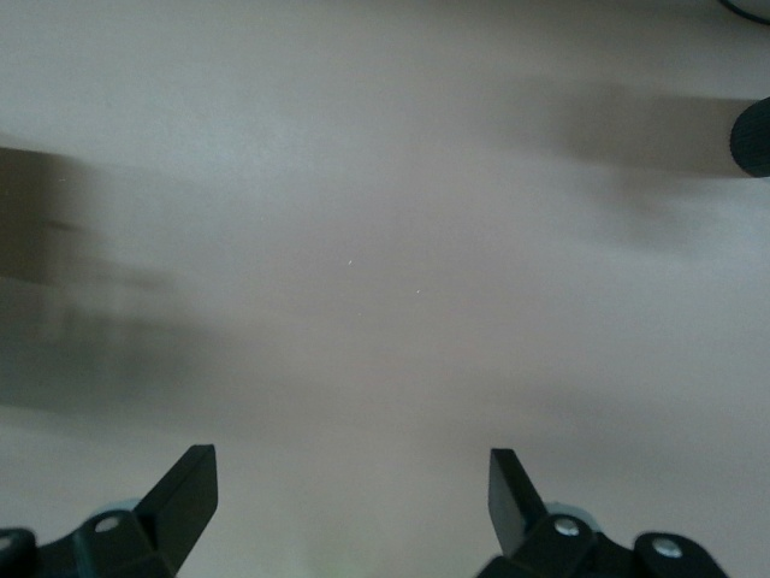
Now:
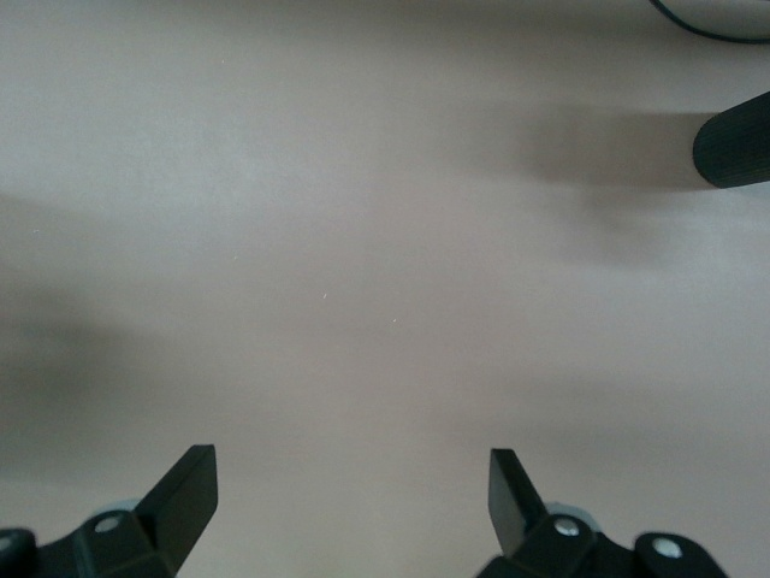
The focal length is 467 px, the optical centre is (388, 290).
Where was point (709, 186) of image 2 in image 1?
[743, 174]
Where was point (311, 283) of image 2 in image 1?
[336, 248]
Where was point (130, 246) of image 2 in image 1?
[156, 200]
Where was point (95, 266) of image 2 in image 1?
[120, 219]
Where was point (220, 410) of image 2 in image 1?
[237, 371]
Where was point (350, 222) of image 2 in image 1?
[380, 189]
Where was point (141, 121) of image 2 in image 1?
[175, 74]
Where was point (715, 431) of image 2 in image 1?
[730, 421]
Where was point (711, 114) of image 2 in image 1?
[752, 101]
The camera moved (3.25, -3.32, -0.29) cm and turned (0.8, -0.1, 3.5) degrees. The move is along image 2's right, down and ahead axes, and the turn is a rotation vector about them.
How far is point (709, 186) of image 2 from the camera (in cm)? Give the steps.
In image 1: (743, 174)
Lens distortion: small
Without the rotation = (743, 174) rotated by (-0.8, 0.1, -3.5) degrees = (735, 159)
Shift in y = 159 - 186 = -27 px
Pixels from centre = 159 - 290 = -131 px
Depth = (focal length * move down - pixels from centre * move ahead) / shift = (467 * (-3.32) - (-131) * (-0.29)) / (-27) = (-1550.44 - 37.99) / (-27) = -1588.43 / (-27) = 58.8 cm
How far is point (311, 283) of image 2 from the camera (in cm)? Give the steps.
In image 1: (336, 248)
Lens distortion: small
Without the rotation = (336, 248) rotated by (-0.8, 0.1, -3.5) degrees = (335, 258)
Shift in y = 258 - 283 = -25 px
Pixels from centre = 258 - 290 = -32 px
Depth = (focal length * move down - pixels from centre * move ahead) / shift = (467 * (-3.32) - (-32) * (-0.29)) / (-25) = (-1550.44 - 9.28) / (-25) = -1559.72 / (-25) = 62.4 cm
